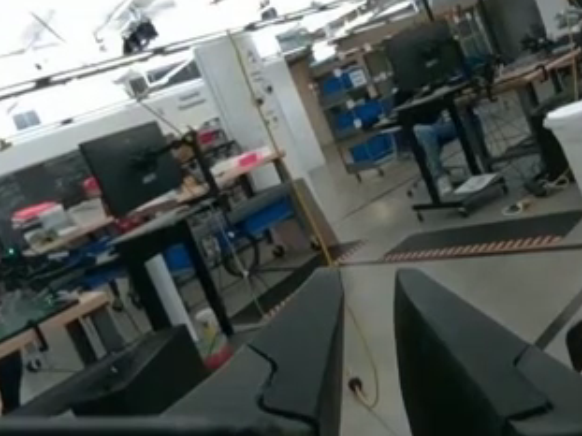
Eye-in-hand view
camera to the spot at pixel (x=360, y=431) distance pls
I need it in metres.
2.484 m
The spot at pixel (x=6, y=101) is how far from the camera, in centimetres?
477.5 cm
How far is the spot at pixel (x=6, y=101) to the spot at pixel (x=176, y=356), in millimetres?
3121 mm
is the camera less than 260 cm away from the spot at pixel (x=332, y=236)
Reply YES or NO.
NO
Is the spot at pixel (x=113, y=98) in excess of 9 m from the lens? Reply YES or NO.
NO
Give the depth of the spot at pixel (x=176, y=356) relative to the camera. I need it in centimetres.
266.4 cm
